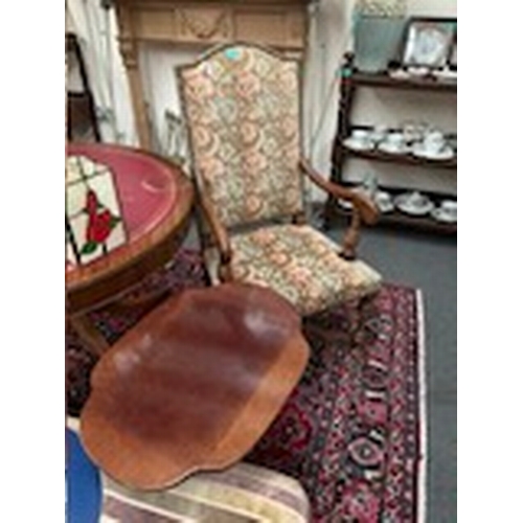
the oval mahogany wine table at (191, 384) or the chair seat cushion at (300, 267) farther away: the chair seat cushion
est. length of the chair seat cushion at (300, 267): 53 cm
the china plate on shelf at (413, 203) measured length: 18 cm
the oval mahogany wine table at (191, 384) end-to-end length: 69 cm
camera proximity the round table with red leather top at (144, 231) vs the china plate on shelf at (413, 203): the round table with red leather top
